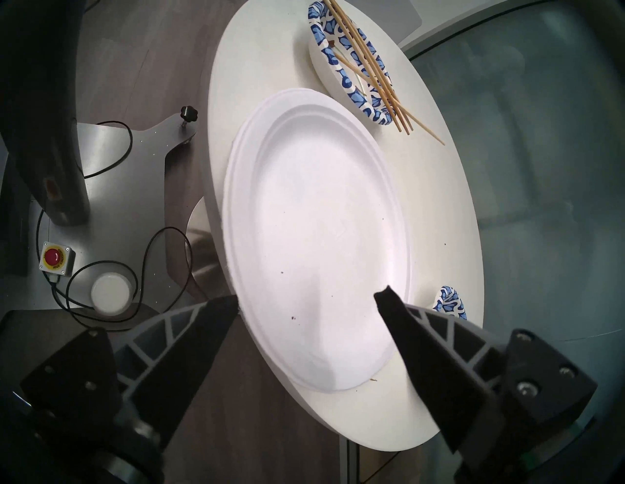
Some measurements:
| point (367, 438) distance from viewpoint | 224 millimeters |
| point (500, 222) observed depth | 784 millimeters |
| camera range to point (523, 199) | 727 millimeters |
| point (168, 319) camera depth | 80 millimeters |
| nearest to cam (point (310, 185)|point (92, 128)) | point (310, 185) |
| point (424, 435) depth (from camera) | 307 millimeters |
